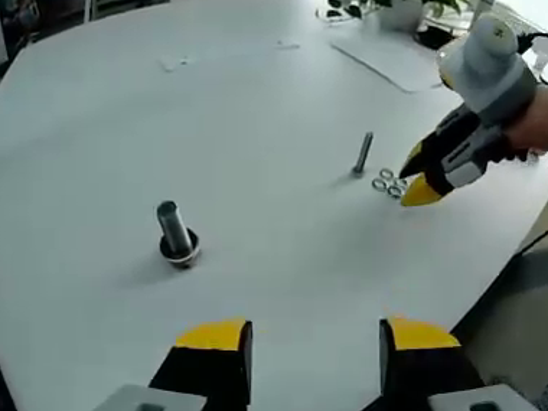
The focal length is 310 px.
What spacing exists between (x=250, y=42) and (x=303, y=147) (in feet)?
1.239

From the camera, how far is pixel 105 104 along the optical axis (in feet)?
1.431

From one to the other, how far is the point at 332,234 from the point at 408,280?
89 millimetres

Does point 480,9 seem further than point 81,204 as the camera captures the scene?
Yes

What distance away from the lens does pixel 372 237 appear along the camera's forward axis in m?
0.300

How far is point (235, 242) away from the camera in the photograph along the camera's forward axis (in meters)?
0.290

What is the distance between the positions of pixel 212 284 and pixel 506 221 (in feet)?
1.204

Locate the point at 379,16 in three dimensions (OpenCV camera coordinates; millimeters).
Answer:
(313, -583, 769)

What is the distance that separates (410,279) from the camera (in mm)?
269

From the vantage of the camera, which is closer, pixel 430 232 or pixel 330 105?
pixel 430 232

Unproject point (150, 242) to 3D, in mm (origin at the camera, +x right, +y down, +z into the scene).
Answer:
(-123, 38, 284)

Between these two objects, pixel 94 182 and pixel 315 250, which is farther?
pixel 94 182

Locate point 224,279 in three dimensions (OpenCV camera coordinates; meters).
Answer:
(-0.045, 0.065, 0.265)

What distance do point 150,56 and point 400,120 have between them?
1.671 feet

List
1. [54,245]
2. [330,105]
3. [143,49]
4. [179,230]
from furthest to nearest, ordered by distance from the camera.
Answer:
[143,49]
[330,105]
[54,245]
[179,230]

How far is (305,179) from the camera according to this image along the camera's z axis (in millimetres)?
347

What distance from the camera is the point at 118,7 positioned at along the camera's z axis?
11.031 ft

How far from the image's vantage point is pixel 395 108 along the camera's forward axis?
1.520 ft

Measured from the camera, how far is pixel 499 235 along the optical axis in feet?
0.996

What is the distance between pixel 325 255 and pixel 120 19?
3.209ft

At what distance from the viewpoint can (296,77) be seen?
50.8 cm

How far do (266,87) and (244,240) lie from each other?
29.4 centimetres

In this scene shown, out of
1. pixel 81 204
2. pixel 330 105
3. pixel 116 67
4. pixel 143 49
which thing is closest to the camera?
pixel 81 204
